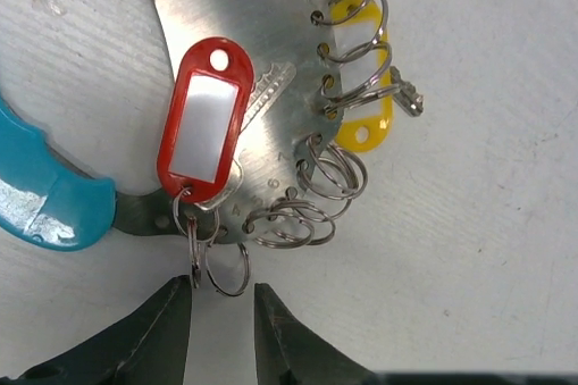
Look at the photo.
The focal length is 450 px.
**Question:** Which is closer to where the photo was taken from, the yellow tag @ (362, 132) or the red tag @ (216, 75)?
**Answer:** Depth-wise, of the yellow tag @ (362, 132) and the red tag @ (216, 75), the nearer is the red tag.

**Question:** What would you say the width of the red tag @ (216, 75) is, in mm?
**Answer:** Width-wise, the red tag @ (216, 75) comes in at 22 millimetres.

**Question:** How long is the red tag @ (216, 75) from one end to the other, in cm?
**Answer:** The longest side of the red tag @ (216, 75) is approximately 4.9 centimetres.

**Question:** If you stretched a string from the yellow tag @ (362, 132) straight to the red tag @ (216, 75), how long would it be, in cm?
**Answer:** The distance separating the yellow tag @ (362, 132) and the red tag @ (216, 75) is roughly 5.6 centimetres.

